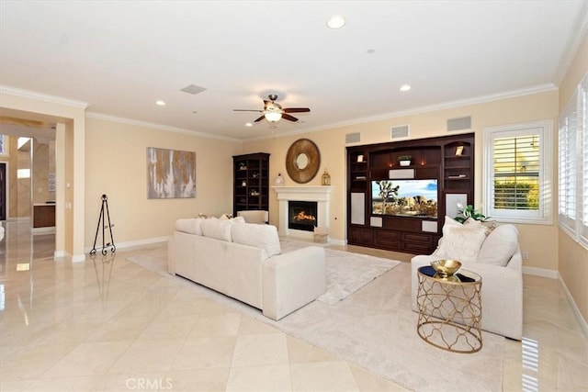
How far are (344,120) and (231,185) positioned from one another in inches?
161

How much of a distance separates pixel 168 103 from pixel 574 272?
20.8ft

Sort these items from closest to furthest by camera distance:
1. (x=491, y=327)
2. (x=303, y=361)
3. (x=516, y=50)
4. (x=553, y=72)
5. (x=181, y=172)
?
1. (x=303, y=361)
2. (x=491, y=327)
3. (x=516, y=50)
4. (x=553, y=72)
5. (x=181, y=172)

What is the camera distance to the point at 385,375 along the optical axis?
6.55ft

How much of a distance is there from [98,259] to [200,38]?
14.9ft

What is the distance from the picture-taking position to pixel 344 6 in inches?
96.1

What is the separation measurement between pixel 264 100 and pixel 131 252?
13.4 feet

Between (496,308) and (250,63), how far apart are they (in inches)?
146

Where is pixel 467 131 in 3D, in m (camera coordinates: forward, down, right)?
(5.02, -1.15, 3.08)

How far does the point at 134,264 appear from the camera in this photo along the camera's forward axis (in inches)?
192

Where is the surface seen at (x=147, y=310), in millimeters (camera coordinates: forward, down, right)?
(3062, 1249, -1593)

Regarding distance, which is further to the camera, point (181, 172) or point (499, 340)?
point (181, 172)

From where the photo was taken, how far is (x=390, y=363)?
84.2 inches

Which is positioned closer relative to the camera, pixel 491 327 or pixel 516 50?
pixel 491 327

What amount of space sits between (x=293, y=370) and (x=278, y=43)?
10.1 ft

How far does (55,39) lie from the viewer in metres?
2.92

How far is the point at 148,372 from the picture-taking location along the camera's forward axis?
6.72 ft

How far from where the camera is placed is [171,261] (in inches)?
167

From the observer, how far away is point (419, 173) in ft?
18.7

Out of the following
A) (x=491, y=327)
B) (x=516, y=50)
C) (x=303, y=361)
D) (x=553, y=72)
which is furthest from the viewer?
(x=553, y=72)

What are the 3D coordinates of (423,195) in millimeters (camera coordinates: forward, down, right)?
(5648, -18, 2589)

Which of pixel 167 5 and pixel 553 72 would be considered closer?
pixel 167 5

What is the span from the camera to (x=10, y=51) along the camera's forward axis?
3.20 metres
